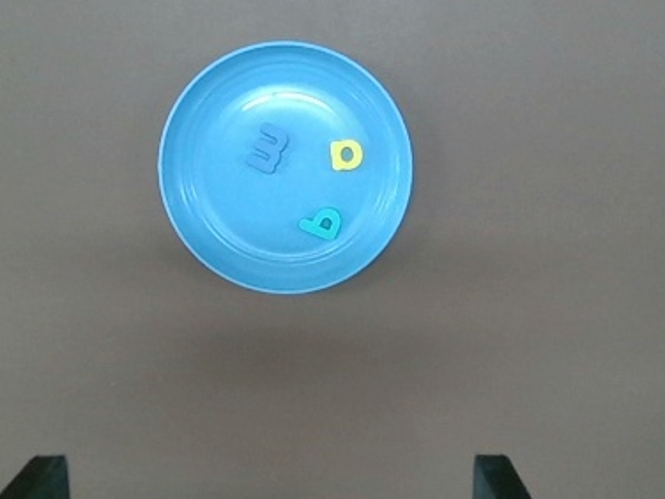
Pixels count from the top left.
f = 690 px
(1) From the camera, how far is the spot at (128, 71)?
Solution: 53.5 centimeters
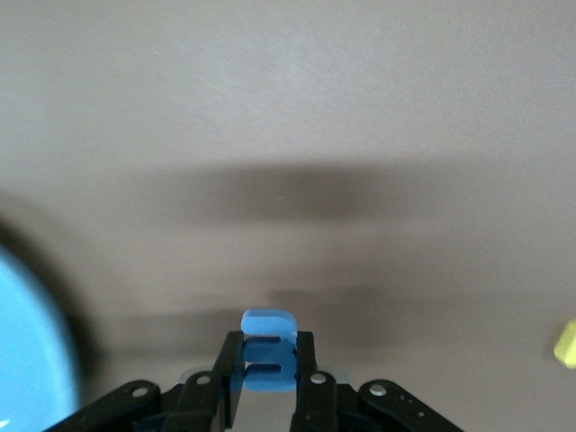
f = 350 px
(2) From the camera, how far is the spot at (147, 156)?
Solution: 17.5 centimeters
